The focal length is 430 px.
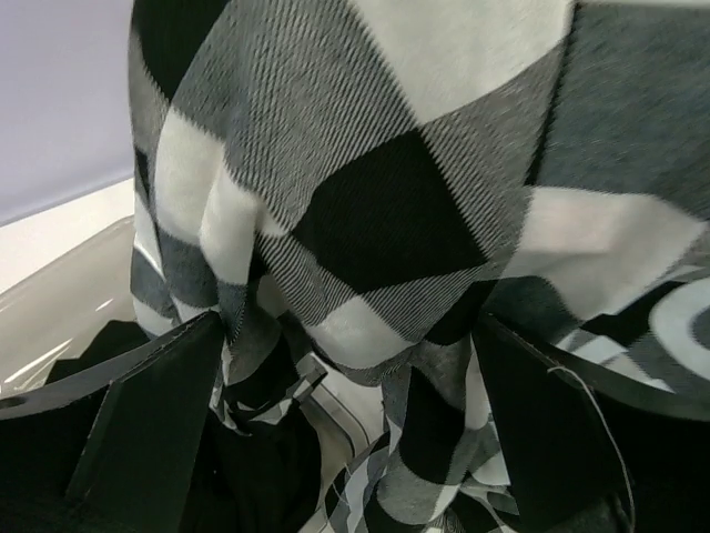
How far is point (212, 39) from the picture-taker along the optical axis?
8.4cm

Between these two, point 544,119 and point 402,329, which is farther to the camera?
point 402,329

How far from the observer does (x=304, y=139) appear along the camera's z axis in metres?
0.09

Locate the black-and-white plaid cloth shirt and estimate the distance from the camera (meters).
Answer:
(366, 167), 0.092 meters

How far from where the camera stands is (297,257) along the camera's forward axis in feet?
0.36

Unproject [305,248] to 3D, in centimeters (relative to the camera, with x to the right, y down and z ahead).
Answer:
(-1.3, -0.5, 10.6)

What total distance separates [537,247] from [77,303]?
0.59m

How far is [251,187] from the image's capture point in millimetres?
97

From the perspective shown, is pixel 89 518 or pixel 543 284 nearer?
pixel 89 518

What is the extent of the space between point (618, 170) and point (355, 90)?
0.183ft

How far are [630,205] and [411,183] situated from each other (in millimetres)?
47

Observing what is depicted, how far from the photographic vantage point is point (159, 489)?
101 mm

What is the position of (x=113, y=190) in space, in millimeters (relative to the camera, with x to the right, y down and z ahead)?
(-398, -131, 703)

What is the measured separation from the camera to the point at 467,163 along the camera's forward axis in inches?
3.52

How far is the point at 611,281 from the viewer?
10.5cm

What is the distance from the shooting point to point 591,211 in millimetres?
93

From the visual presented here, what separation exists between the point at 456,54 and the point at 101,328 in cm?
59.6

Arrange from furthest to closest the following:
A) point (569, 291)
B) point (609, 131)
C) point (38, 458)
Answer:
point (569, 291), point (609, 131), point (38, 458)
